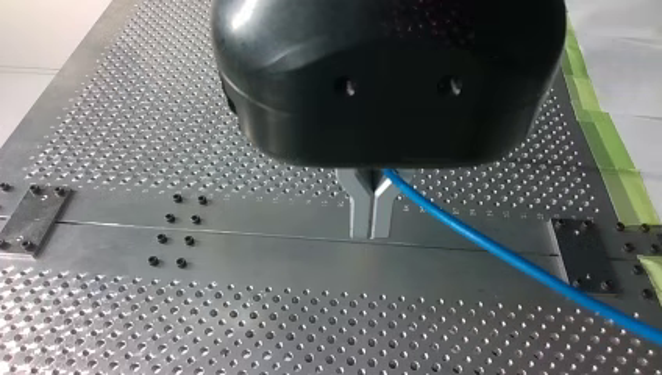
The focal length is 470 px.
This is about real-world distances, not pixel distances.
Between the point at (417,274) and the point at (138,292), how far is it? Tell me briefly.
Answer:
It's about 294 mm.
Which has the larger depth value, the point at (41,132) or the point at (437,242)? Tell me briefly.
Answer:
the point at (41,132)
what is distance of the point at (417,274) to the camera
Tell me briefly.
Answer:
Roughly 514 mm.
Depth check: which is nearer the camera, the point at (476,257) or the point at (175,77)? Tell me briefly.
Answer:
Pretty sure it's the point at (476,257).
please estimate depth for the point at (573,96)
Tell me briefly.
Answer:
Close to 728 mm.
